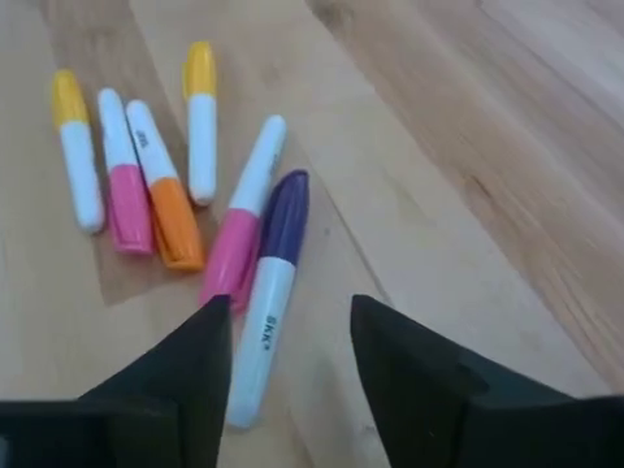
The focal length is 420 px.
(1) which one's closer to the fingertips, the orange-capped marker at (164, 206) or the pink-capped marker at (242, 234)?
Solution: pink-capped marker
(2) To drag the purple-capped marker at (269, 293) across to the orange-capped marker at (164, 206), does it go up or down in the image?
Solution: up
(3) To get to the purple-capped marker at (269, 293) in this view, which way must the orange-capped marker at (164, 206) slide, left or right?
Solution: right
